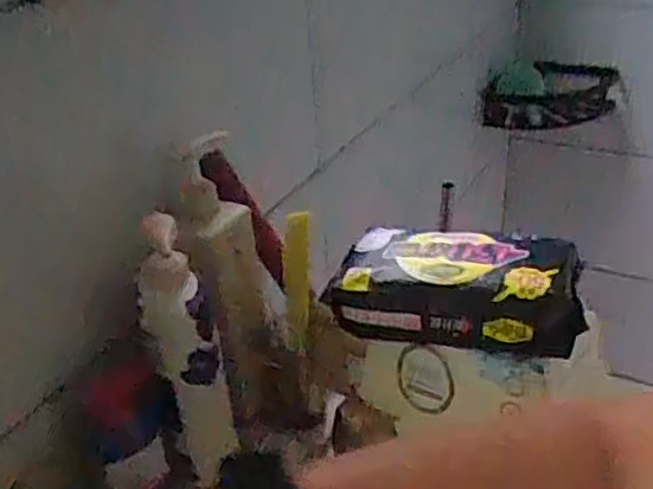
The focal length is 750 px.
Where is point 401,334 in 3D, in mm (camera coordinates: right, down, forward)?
(55, 66, 546)

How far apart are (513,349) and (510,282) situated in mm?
49

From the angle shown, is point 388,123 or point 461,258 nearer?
point 461,258

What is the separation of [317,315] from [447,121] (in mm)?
431

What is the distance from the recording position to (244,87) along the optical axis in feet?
3.10

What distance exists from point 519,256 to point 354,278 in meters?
0.12

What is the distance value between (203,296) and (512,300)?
9.89 inches

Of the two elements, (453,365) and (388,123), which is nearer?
(453,365)

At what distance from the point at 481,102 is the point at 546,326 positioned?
0.42m

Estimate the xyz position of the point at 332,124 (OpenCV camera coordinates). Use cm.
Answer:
(0.8, -15.9, 100.8)

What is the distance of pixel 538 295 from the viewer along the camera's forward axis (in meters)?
0.51

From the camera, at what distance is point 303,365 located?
718mm

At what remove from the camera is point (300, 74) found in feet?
2.89

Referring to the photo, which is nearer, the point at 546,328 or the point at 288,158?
the point at 546,328

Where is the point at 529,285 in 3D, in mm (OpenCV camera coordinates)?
(139, 29, 515)

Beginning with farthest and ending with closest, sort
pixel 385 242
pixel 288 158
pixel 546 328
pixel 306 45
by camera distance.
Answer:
pixel 288 158 > pixel 306 45 > pixel 385 242 > pixel 546 328

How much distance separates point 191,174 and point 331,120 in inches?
16.11

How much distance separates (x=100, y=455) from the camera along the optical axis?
603mm

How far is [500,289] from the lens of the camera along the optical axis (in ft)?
1.70

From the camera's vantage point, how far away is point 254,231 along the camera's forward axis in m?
0.69

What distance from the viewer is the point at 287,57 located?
2.992ft

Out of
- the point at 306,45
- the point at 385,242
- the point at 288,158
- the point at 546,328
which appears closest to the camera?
the point at 546,328

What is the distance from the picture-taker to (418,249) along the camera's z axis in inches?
22.30
